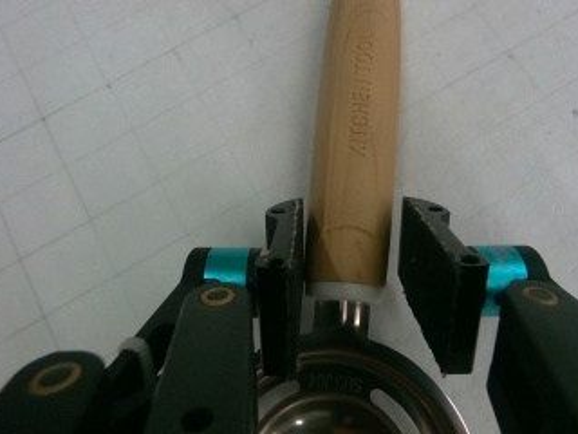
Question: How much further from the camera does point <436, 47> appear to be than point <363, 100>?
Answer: 33 millimeters

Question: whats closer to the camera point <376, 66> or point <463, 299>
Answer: Point <463, 299>

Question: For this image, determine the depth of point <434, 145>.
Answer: 118 millimeters

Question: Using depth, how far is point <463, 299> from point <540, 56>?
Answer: 99 millimeters

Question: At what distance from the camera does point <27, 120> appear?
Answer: 132 millimeters

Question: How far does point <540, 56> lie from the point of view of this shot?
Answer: 121 millimeters

